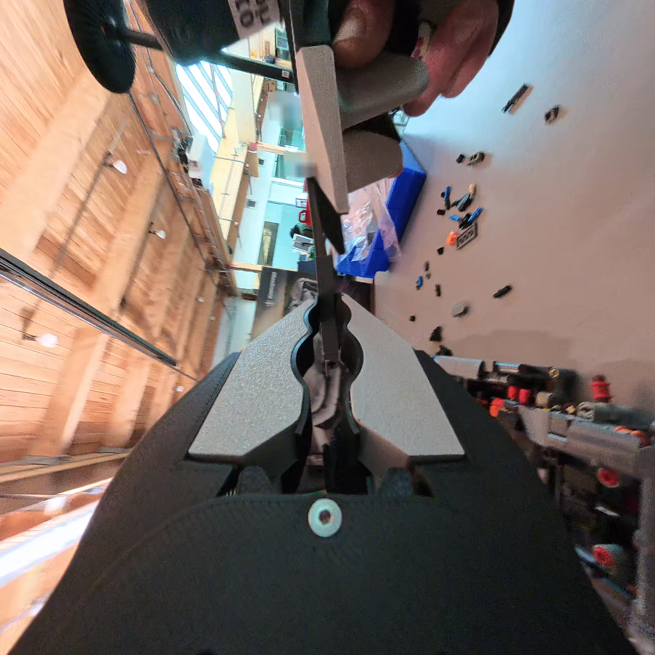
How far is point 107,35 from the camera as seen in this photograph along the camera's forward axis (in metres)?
1.105

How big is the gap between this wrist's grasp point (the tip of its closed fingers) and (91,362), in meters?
4.002

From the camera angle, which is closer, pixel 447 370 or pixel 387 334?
pixel 387 334

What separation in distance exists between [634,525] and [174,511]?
0.170m

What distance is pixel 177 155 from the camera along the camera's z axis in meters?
4.076

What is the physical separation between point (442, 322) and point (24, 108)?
385.3cm

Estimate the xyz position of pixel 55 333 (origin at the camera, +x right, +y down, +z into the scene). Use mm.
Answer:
(-2870, 59, 2895)

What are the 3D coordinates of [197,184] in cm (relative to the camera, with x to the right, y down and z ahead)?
(-199.8, -219.8, 423.1)

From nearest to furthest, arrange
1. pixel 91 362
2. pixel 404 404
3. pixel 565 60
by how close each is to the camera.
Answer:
1. pixel 404 404
2. pixel 565 60
3. pixel 91 362

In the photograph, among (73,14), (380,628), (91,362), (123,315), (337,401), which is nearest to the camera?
(380,628)

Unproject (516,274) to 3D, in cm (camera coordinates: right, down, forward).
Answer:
(15.7, -4.4, 22.9)

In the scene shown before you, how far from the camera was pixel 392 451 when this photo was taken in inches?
2.54

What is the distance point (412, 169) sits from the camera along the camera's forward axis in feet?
1.358

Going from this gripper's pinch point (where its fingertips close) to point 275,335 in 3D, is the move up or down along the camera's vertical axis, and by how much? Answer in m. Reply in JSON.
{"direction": "down", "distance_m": 0.018}

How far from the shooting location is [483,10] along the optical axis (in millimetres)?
135

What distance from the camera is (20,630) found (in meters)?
2.473

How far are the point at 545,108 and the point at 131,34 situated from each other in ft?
5.480

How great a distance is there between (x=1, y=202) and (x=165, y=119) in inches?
104.86

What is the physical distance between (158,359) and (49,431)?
5.499 feet

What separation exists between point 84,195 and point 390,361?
4.287 m

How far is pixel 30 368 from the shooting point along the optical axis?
266.3 cm

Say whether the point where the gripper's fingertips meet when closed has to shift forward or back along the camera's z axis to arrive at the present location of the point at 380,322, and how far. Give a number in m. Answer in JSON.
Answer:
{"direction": "back", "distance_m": 0.042}

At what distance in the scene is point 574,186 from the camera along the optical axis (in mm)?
188

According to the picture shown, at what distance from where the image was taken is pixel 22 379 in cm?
259.6

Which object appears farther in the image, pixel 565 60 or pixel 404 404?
pixel 565 60

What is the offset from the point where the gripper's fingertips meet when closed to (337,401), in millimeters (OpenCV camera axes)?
(21, 169, 416)

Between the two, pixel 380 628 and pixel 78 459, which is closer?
pixel 380 628
